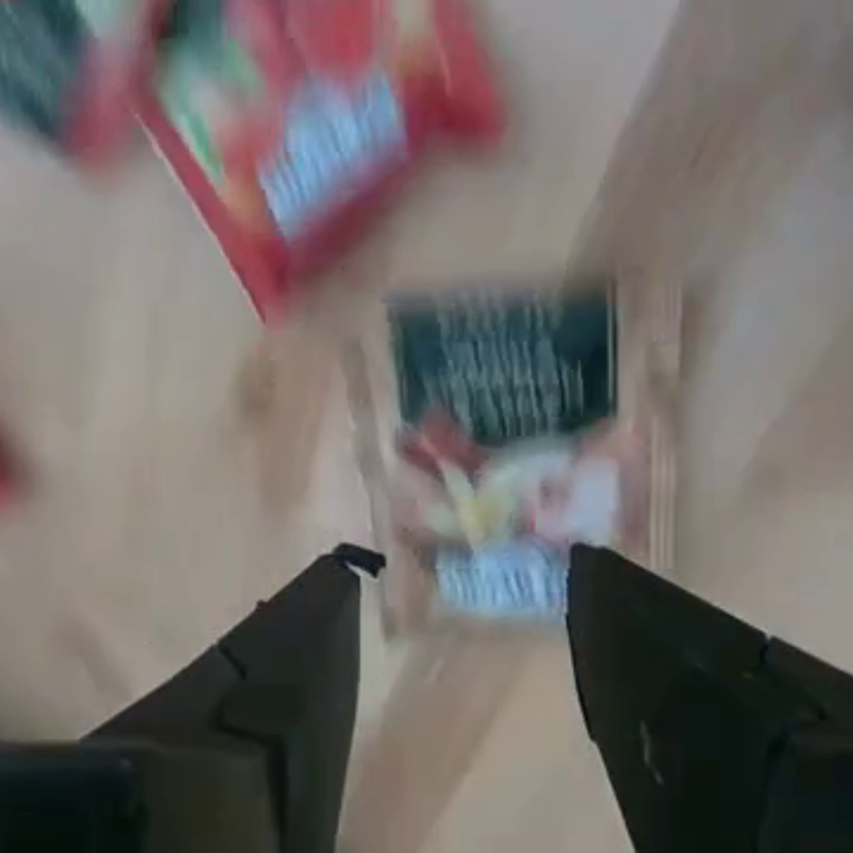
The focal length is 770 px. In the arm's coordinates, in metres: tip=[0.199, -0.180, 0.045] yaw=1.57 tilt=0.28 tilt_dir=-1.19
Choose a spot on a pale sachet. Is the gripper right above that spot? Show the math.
Pale sachet: pixel (503, 475)
Where the gripper would land: (503, 420)
Gap right in the picture ≈ 0.001 m
Gap up in the picture ≈ -0.012 m
Picture right, in the arm's axes = (cos(yaw), sin(yaw)) = (cos(1.57), sin(1.57)) = (0.001, 1.000)
Picture up, in the arm's axes = (-sin(yaw), cos(yaw)) = (-1.000, 0.001)
Move = gap right × picture right + gap up × picture up = 0.001 × (0.001, 1.000) + (-0.012) × (-1.000, 0.001) = (0.012, 0.001) m
New position = tip + move = (0.199, -0.180) + (0.012, 0.001) = (0.211, -0.179) m
Distance to move = √(0.012² + 0.001²) = 0.012 m
Lined up (within 0.02 m)? 0.012 < 0.02, so yes
